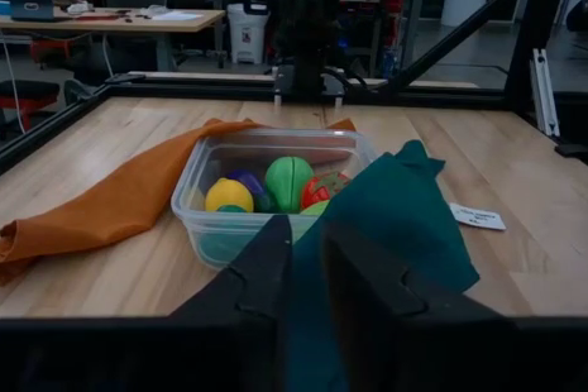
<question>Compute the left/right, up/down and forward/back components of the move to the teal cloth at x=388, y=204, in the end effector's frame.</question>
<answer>72 mm right, 65 mm down and 162 mm forward</answer>
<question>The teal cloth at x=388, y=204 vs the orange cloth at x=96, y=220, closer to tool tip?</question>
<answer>the teal cloth</answer>
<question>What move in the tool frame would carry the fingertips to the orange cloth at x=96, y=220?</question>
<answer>173 mm left, 121 mm down and 246 mm forward</answer>
